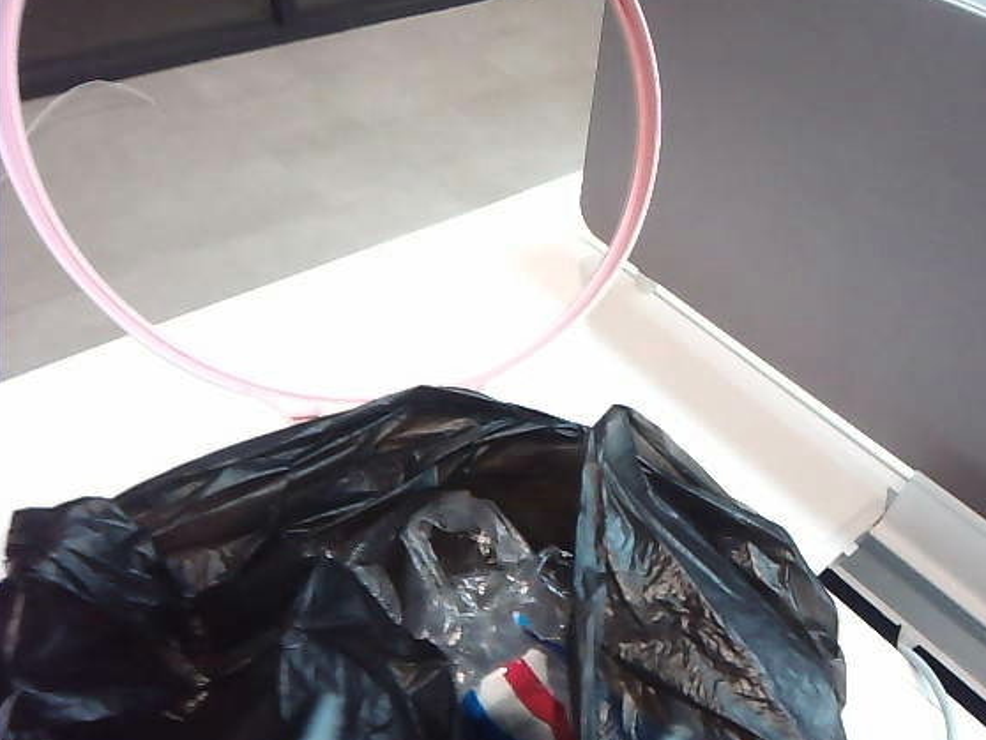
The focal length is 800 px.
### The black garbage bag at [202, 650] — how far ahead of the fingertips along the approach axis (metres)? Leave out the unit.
0.097

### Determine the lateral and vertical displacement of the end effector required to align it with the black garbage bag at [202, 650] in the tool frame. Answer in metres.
left 0.102, down 0.109

